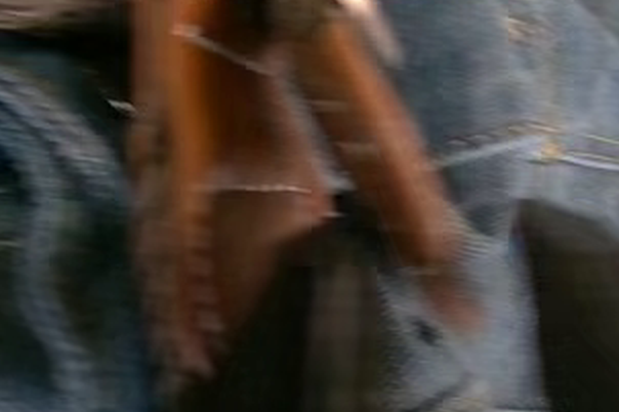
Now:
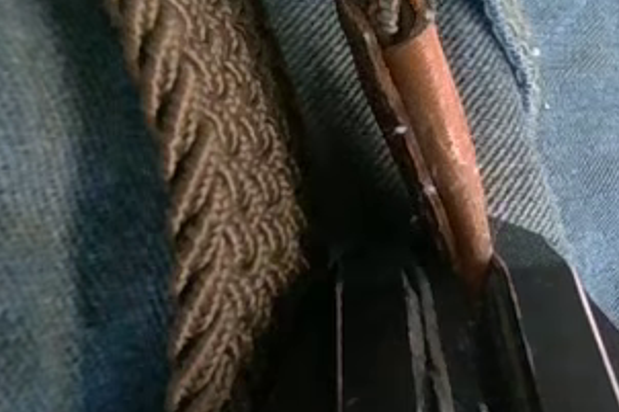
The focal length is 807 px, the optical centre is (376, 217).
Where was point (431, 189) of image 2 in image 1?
moved
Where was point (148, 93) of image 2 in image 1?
moved
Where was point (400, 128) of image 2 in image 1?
moved
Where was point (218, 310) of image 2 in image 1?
out of view
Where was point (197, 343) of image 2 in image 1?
out of view
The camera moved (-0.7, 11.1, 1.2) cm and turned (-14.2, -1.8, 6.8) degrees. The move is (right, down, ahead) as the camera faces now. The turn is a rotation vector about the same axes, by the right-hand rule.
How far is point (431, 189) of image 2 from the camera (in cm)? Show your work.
Match in image 1: it moved, so can't triangulate
Depth ≈ 7.8 cm
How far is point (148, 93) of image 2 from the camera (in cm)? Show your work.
Match in image 1: it moved, so can't triangulate
Depth ≈ 7.0 cm
